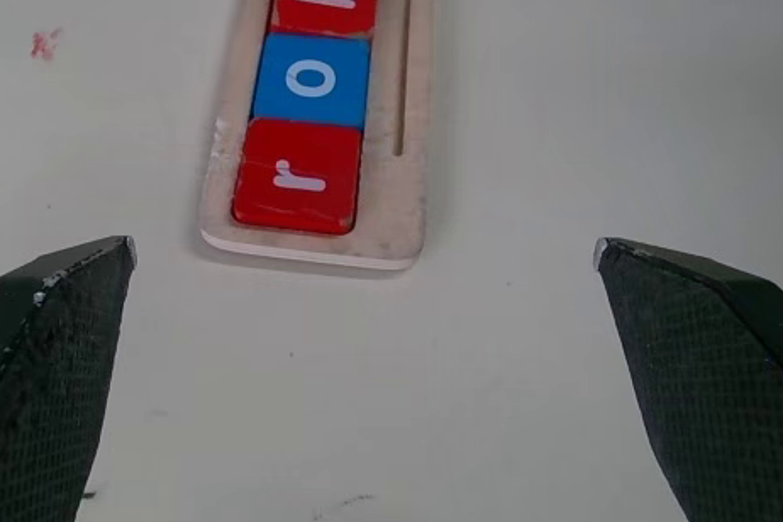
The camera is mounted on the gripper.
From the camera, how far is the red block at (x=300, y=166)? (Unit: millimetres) The depth is 179 mm.
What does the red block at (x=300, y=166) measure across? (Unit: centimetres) It measures about 3.1 cm.
